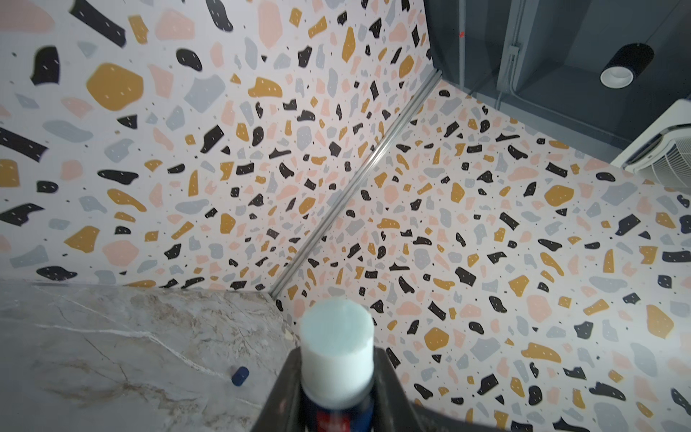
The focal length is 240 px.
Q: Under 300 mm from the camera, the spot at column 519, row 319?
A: no
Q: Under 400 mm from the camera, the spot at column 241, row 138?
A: no
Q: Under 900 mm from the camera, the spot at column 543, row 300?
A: yes
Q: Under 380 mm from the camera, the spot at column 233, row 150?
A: no
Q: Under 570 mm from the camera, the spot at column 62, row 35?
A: yes
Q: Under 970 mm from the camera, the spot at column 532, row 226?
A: yes
